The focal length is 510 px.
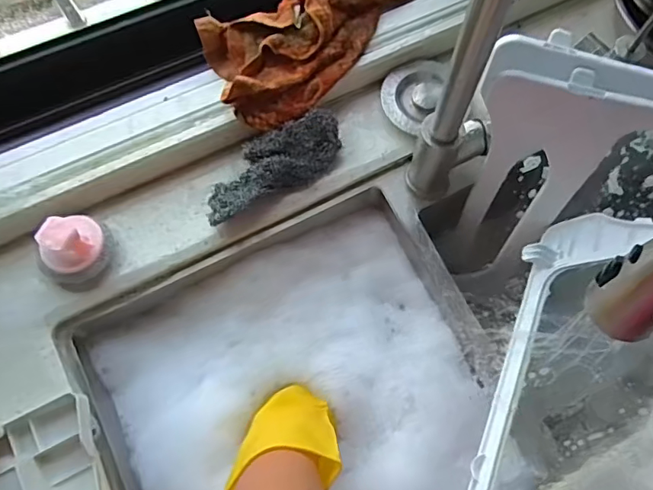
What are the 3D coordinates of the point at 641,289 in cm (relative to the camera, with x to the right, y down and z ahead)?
(18.3, 2.6, 28.1)

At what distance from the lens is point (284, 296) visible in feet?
1.990

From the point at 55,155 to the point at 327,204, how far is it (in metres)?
0.288

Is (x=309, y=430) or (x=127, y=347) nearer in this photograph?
(x=309, y=430)

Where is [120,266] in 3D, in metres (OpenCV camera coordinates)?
(-0.215, 0.023, 0.560)

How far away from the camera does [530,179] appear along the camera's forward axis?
0.520m

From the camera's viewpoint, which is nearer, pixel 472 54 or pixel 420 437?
pixel 472 54

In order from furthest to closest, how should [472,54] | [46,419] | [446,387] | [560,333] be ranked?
[446,387] > [46,419] > [560,333] > [472,54]

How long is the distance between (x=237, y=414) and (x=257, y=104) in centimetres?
34.0

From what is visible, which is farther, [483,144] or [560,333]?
[483,144]

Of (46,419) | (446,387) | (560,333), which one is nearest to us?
(560,333)

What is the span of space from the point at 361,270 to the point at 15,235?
363 mm

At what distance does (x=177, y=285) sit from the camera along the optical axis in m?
0.600

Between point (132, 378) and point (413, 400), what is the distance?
1.019ft

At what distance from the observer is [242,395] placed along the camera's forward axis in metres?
0.579

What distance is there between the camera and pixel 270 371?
587 mm

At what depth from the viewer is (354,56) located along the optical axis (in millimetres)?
587

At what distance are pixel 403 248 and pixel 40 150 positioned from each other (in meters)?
0.413

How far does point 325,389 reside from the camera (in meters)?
0.577

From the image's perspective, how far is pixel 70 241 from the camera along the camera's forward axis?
517 mm

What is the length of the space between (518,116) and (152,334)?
0.452m

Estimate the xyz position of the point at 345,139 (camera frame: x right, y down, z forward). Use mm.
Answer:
(24, -124, 599)

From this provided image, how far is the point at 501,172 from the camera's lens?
531mm
